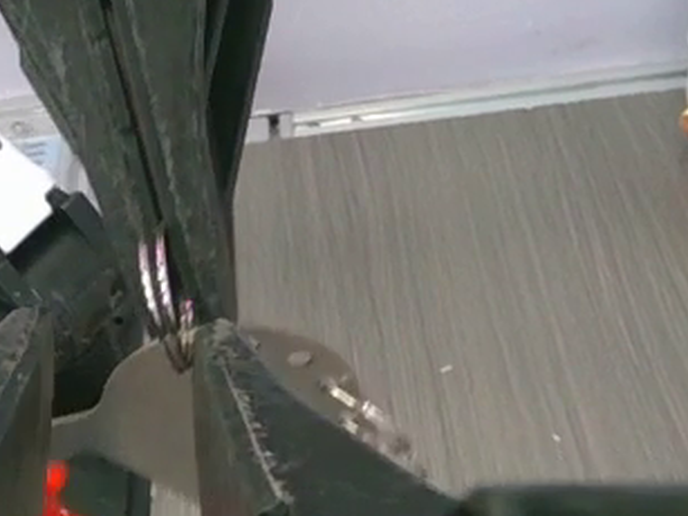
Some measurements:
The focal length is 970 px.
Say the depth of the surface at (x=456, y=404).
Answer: approx. 22.1 inches
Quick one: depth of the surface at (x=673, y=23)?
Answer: approx. 31.1 inches
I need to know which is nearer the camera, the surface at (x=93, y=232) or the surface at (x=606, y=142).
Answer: the surface at (x=93, y=232)
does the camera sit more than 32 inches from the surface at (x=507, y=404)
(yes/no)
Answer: no
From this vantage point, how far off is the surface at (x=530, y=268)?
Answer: approx. 24.7 inches
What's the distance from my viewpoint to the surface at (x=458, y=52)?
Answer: approx. 31.2 inches
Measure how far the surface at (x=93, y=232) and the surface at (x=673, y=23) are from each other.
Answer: approx. 20.1 inches
